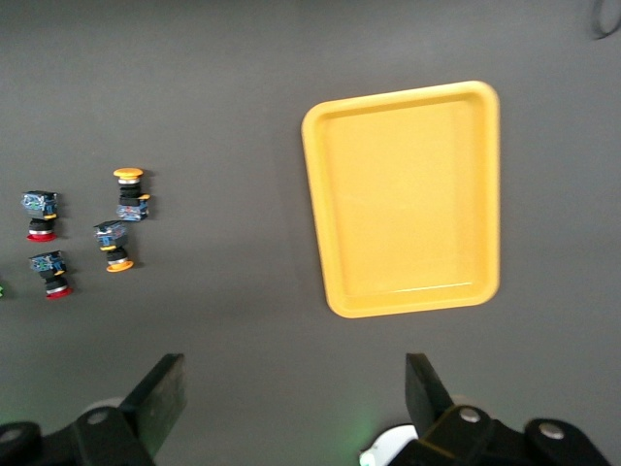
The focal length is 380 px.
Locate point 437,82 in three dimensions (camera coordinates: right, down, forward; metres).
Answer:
(0.174, -0.214, 0.525)

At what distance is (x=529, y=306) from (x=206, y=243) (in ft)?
1.790

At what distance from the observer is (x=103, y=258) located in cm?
63.8

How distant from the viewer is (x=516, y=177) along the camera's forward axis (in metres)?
0.558

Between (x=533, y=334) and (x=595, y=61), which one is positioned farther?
(x=533, y=334)

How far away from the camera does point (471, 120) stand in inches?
21.12

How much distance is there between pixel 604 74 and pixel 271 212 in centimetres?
50.7

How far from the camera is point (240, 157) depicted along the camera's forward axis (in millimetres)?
573

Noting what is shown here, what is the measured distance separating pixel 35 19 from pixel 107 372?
59.5cm

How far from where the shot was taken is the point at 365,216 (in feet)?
1.928

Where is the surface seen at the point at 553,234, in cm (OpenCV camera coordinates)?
(37.5, 0.0, 58.1)

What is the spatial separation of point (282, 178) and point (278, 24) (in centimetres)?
21.3

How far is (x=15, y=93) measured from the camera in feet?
1.849

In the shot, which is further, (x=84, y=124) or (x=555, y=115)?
(x=84, y=124)

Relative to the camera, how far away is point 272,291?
0.638m

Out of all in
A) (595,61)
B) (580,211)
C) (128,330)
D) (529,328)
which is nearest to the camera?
(595,61)

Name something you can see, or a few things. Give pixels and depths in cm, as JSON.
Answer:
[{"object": "yellow tray", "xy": [403, 203], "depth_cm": 57.9}]

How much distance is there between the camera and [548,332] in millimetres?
631
